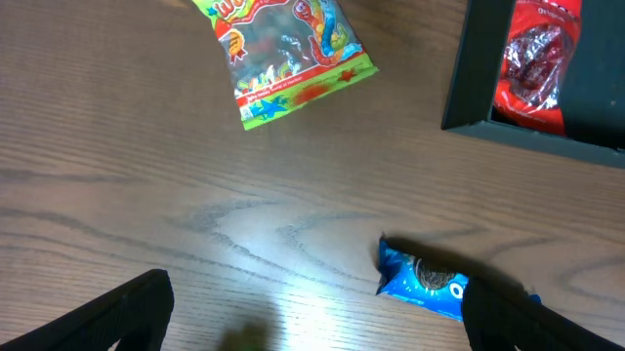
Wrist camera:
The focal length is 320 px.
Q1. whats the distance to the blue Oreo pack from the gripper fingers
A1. About 24.0 centimetres

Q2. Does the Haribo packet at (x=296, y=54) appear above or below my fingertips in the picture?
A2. Above

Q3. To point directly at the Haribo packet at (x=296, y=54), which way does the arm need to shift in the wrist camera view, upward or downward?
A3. Up

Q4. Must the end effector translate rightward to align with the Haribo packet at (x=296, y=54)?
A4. No

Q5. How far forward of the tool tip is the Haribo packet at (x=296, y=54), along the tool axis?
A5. About 24.4 centimetres

